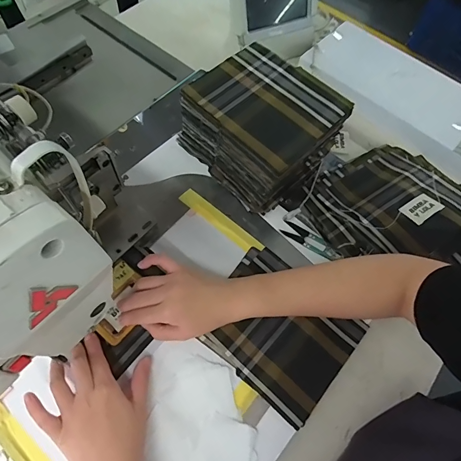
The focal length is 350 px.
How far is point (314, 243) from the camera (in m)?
0.480
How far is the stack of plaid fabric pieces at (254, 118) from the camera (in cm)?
49.2
